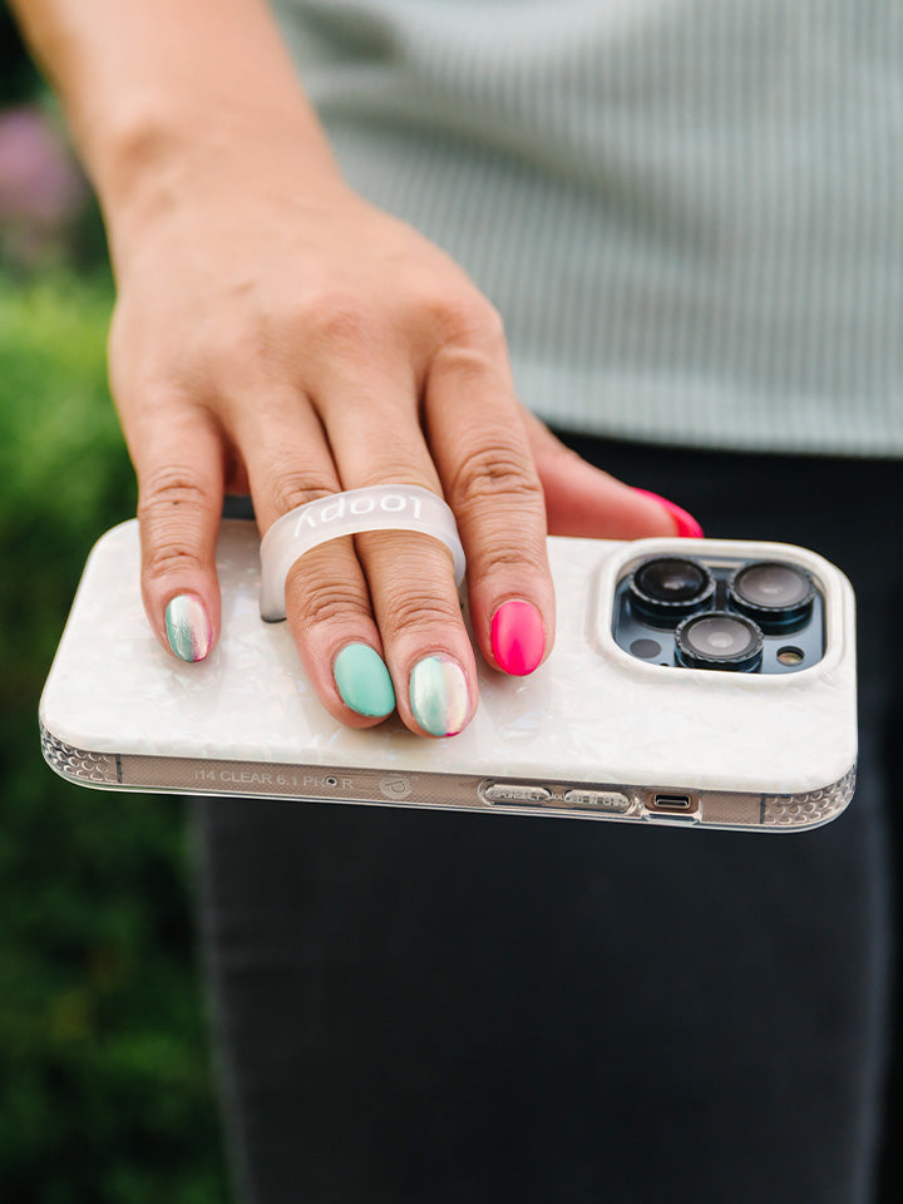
Of the phone case at pixel (x=511, y=734) and the spot at (x=822, y=429), the camera is farther from the spot at (x=822, y=429).
Of the white silicone loop and the spot at (x=627, y=319), the camera is farther from the spot at (x=627, y=319).
The camera lens at pixel (x=719, y=642) lies at roughly 388 millimetres from the camera.
The image puts the spot at (x=162, y=534) at a depth of 373 millimetres.
The image puts the spot at (x=345, y=267) at a depth of 382 millimetres.
From the white silicone loop at pixel (x=350, y=523) to the phone case at pixel (x=511, y=734) it is 49 millimetres.
Straight-line distance, the camera lens at pixel (x=719, y=642) to the spot at (x=822, y=429): 61 millimetres.
Taking depth into account, the spot at (x=627, y=319) and the spot at (x=162, y=534) are 116 millimetres apart.
